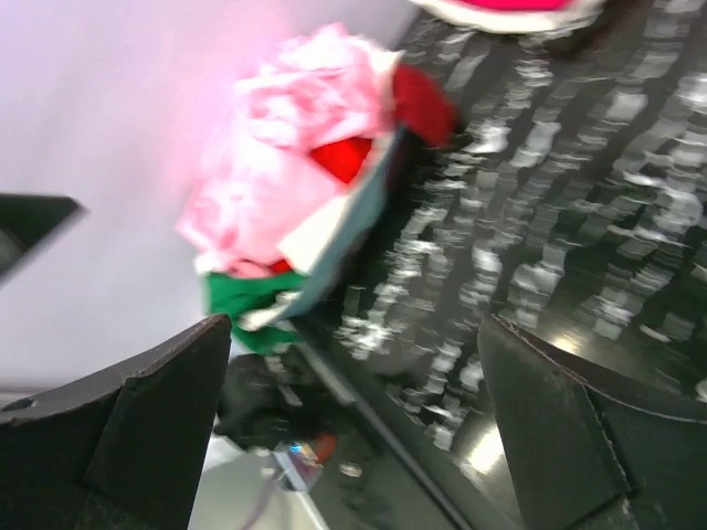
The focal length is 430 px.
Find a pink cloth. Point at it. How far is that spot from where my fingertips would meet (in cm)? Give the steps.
Where the fingertips would meet: pixel (352, 326), depth ≈ 14.9 cm
Pink cloth: pixel (315, 96), depth ≈ 50.5 cm
Forward = object depth - fingertip depth = 50.5 - 14.9 = 35.6 cm
Right of the fingertips ≈ -4.8 cm
Down from the fingertips ≈ -22.2 cm
Distance = sqrt(forward^2 + right^2 + down^2) = sqrt(35.6^2 + (-4.8)^2 + (-22.2)^2) = 42.2 cm
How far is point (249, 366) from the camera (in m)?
0.431
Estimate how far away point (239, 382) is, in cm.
41.8
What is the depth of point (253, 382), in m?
0.416
